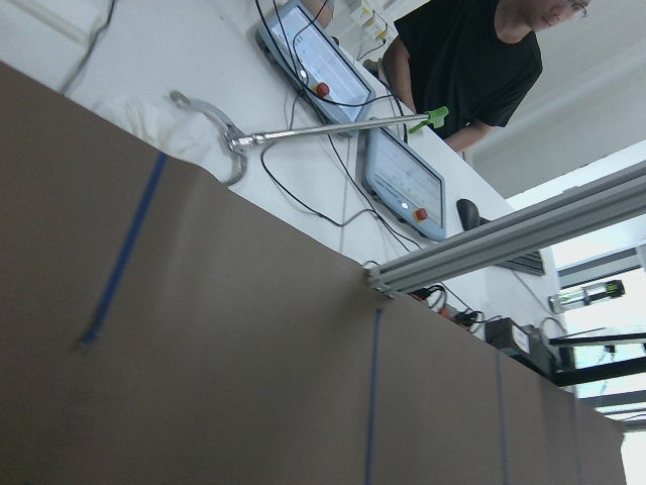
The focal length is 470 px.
Q1. camera to pixel (76, 215) distance pls
(A) 28.4 centimeters
(B) 43.9 centimeters
A1. (B) 43.9 centimeters

Q2. Looking at this photo, what's the depth of pixel (150, 191)?
(A) 50.7 centimeters
(B) 6.6 centimeters
(C) 13.1 centimeters
(D) 25.7 centimeters
A2. (A) 50.7 centimeters

Q3. Pixel (109, 139) is how far from the camera?
(A) 76.0 centimeters
(B) 48.5 centimeters
A3. (B) 48.5 centimeters

